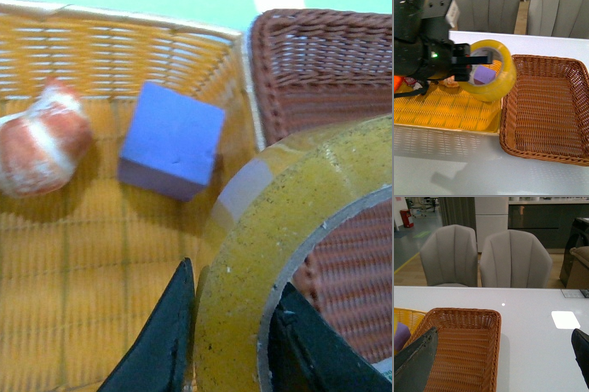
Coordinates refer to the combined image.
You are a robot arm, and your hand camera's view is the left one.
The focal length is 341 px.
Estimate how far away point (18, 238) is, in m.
0.240
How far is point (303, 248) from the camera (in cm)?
7.5
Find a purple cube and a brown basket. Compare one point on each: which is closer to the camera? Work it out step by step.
Purple cube: at (171, 139), depth ~ 22.6 cm
Brown basket: at (345, 50), depth ~ 31.9 cm
Compare the depths: 22.6 < 31.9
Closer: purple cube
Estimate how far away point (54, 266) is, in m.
0.240
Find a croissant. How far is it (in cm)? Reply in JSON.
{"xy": [10, 148], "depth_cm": 21.0}
